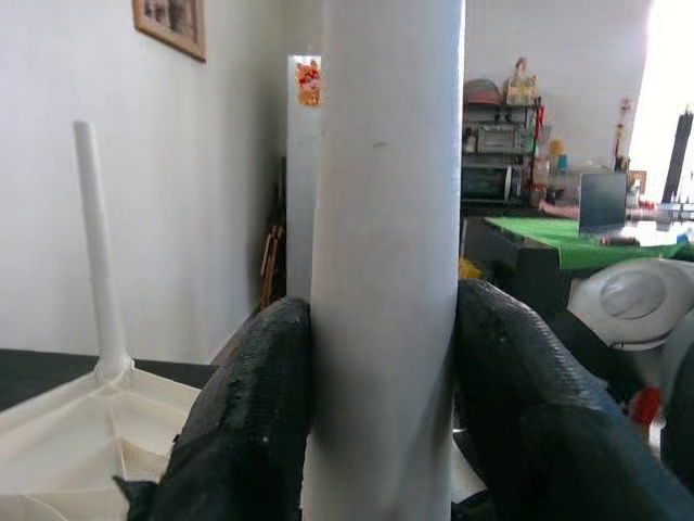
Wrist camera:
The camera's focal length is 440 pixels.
### How far is the surface at (265, 369) from me, looking through this camera (inches)? A rough figure will do.
Depth: 3 inches.

### The surface at (333, 53) — depth (inches)? A rough figure will do.
About 3 inches.

### What depth would a depth sensor at the camera report for the surface at (426, 430) (inches)? A rough figure will do.
Estimated at 3 inches.

### the depth at the surface at (374, 310) (inches)? A rough figure will do.
Looks like 3 inches.

### Check: the surface at (292, 372) nearer than 4 inches to camera?
Yes

### Work out how far the surface at (414, 201) is from the camera's viewpoint. Measure in inches. A rough figure will do.
I'd say 3 inches.

### depth of the surface at (329, 208)
Measure in inches. A rough figure will do.
Roughly 3 inches from the viewpoint.

